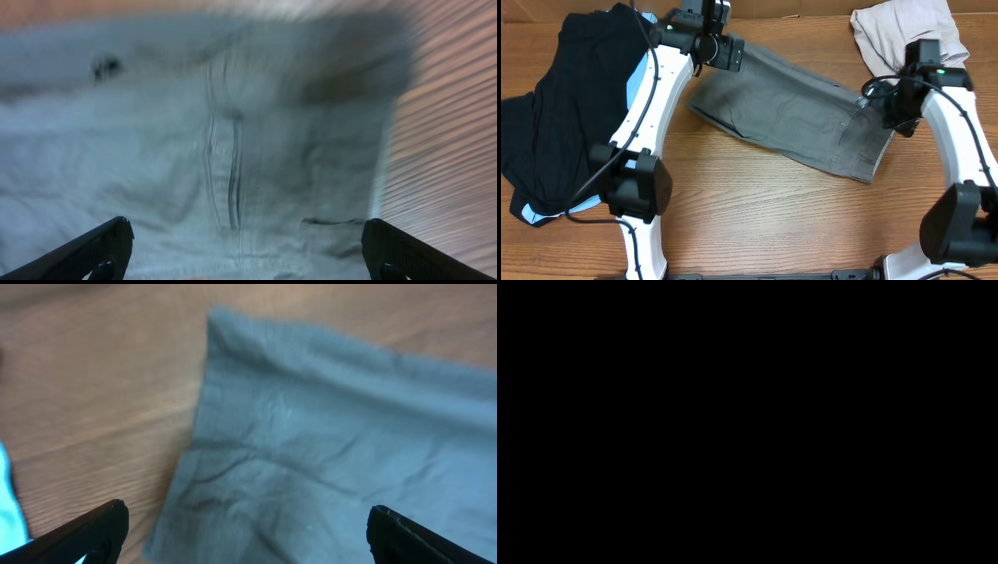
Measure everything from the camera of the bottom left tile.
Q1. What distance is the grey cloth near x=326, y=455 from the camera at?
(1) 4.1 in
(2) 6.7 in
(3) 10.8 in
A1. (3)

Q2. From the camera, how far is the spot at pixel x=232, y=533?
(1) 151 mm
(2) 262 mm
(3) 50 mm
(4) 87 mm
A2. (2)

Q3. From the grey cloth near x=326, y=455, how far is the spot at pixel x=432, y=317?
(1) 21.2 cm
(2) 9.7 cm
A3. (1)

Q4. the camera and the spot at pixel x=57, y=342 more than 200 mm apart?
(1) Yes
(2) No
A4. (1)

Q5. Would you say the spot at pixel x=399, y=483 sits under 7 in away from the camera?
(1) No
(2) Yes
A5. (1)

